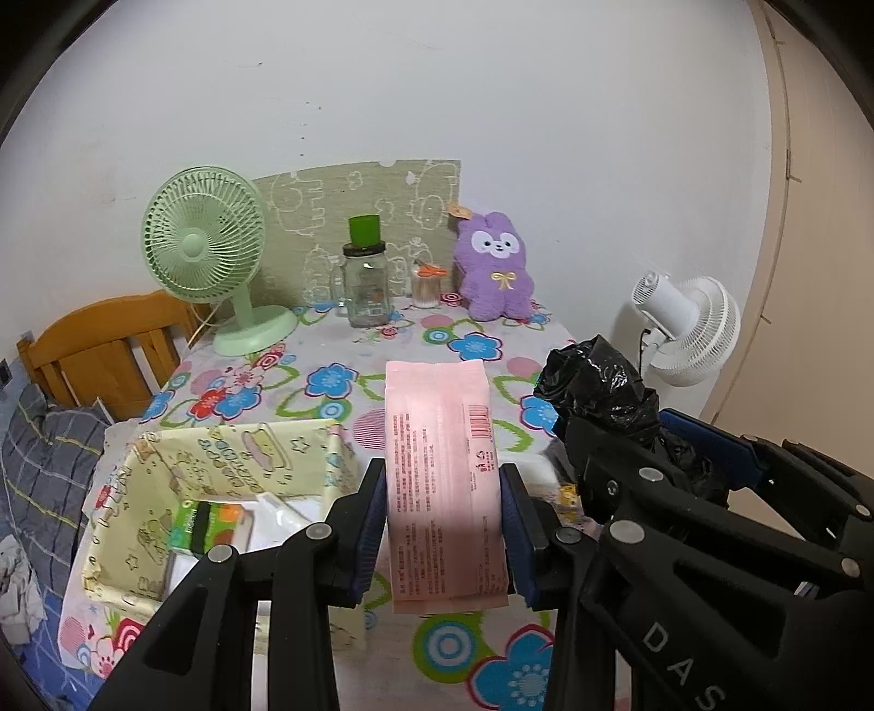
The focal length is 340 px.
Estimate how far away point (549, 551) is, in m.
0.072
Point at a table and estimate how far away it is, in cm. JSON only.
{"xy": [437, 350], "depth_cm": 50.5}
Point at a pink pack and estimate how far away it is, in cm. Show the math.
Pixel: (443, 482)
Edge pixels: (387, 489), (499, 483)
Apparent size = √((499 − 387)² + (489 − 483)²) = 112 px
Physical size ≈ 3.7 cm
Distance from the camera = focal length × physical size ÷ apparent size = 340 × 3.7 ÷ 112 = 11.2 cm
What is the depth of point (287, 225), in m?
0.565
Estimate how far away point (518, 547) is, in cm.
8.2
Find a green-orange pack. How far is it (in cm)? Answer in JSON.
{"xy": [205, 523], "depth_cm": 21.7}
